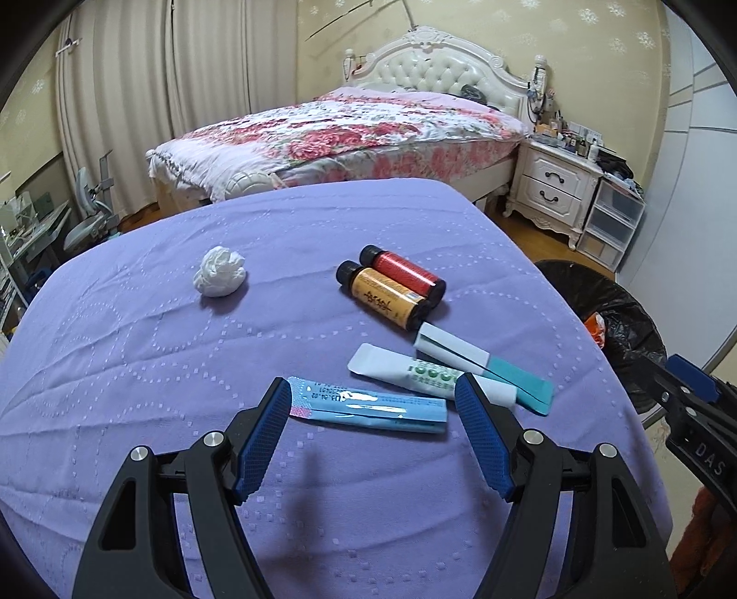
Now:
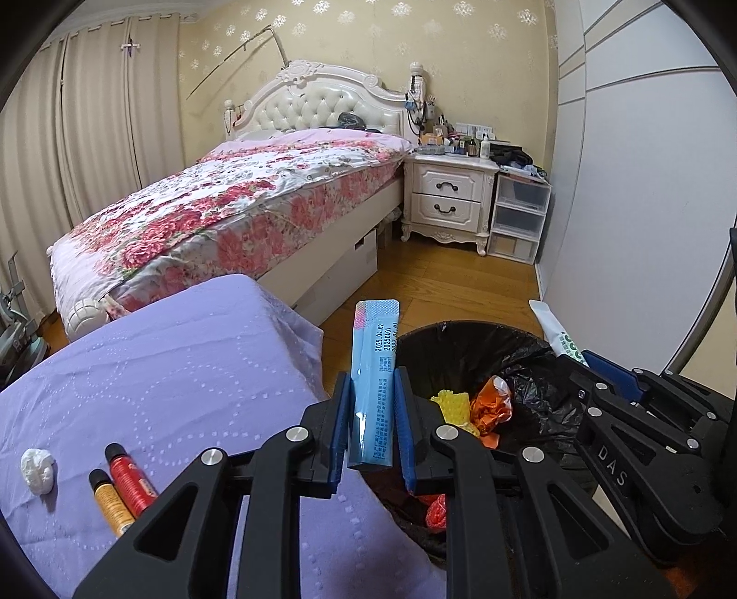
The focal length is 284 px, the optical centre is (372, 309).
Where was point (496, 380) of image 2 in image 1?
[598, 316]
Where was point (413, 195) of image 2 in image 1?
[523, 177]
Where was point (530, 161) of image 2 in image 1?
[631, 176]
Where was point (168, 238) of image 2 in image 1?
[333, 146]
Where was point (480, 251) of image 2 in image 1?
[571, 245]
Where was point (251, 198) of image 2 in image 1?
[403, 136]
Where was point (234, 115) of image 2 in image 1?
[353, 64]
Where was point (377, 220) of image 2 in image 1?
[488, 189]
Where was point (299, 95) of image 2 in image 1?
[424, 59]
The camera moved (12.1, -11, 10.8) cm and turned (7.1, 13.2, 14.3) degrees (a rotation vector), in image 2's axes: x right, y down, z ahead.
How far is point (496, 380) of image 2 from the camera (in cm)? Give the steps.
In image 1: (598, 316)
Lens distortion: too large to triangulate
Depth ≈ 32.4 cm
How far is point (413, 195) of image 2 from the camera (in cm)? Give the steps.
In image 1: (523, 177)
Lens distortion: too large to triangulate
Depth ≈ 156.0 cm
